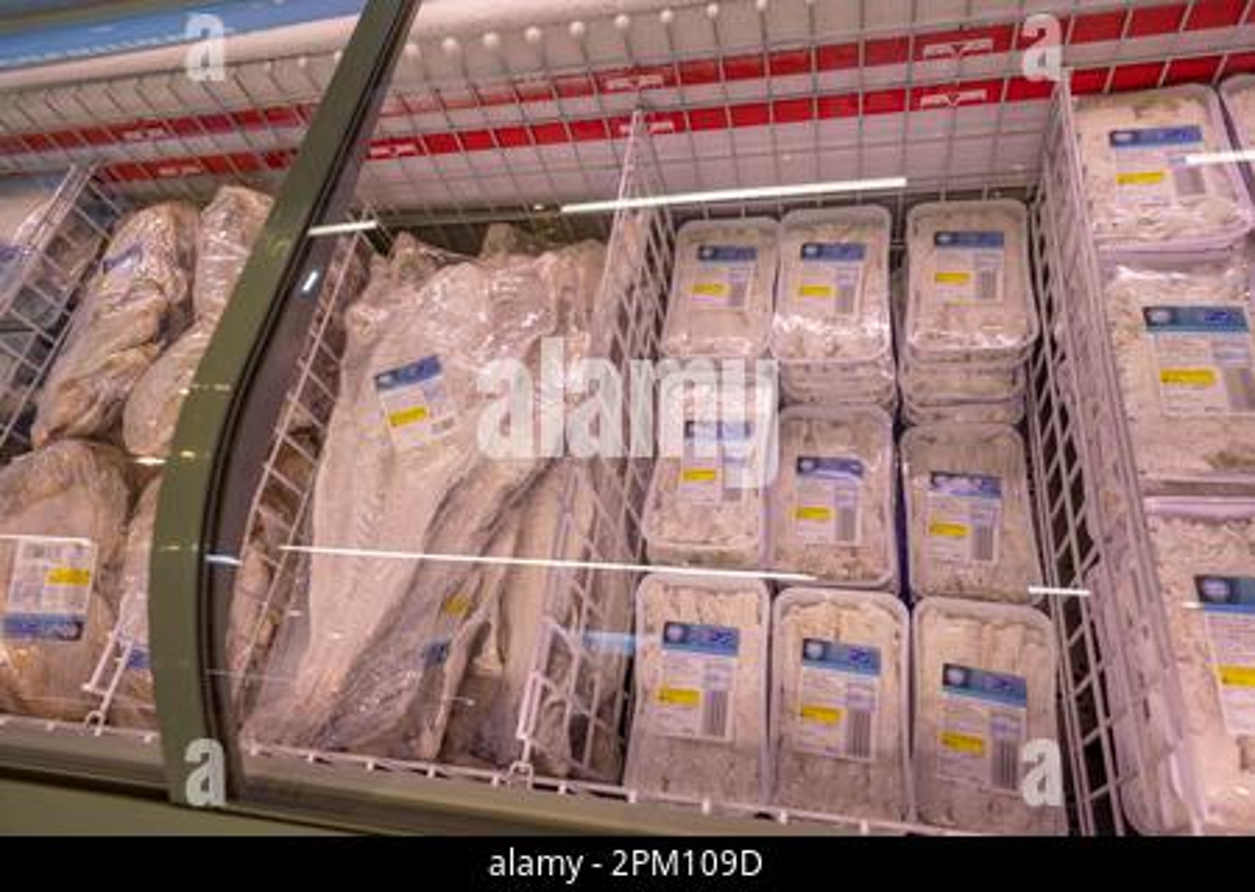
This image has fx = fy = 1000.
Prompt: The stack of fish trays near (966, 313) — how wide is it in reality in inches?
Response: 4.8 inches

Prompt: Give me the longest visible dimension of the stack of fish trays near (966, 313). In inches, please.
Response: 8.0 inches

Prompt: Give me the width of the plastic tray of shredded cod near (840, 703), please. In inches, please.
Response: 4.4 inches

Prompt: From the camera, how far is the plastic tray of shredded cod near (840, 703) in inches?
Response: 33.0 inches

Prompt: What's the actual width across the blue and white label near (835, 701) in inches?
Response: 3.0 inches

